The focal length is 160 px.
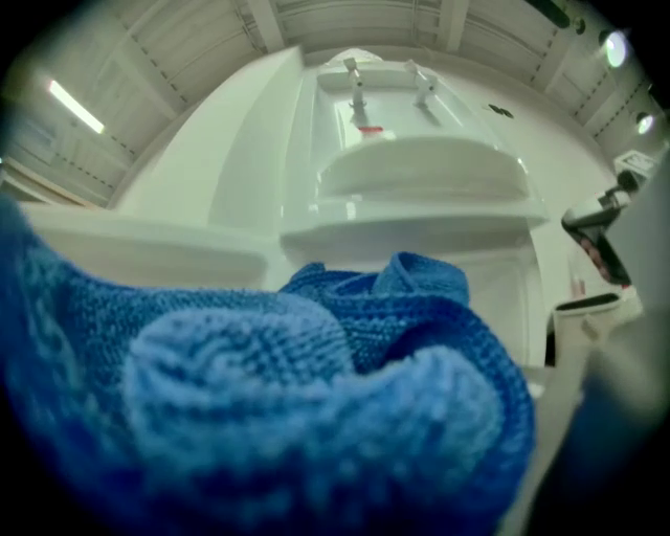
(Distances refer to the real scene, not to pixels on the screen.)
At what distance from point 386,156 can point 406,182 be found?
0.024 metres

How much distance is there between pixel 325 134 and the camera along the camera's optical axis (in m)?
0.158

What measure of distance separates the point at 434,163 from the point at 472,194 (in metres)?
0.043

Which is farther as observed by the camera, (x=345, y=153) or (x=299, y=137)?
(x=299, y=137)

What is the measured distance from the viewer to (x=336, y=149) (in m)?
0.160

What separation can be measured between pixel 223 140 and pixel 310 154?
1.048 feet

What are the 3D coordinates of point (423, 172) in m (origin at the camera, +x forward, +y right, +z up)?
(0.098, 0.061, 0.069)

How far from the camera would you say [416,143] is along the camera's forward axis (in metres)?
0.087

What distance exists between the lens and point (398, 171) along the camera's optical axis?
0.100 m

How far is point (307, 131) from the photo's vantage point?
14.5 cm

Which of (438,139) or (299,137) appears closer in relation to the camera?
(438,139)

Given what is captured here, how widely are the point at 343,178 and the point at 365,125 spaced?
148 mm

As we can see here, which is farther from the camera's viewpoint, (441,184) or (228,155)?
(228,155)

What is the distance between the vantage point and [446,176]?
97mm

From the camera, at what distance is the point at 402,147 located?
9.0 centimetres

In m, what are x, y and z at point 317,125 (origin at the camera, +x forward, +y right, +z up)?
(0.155, -0.027, 0.175)

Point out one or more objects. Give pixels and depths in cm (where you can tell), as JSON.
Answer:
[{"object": "dispenser", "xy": [409, 177], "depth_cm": 10.1}, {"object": "blue cloth", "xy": [313, 398]}]

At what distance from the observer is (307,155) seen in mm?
136
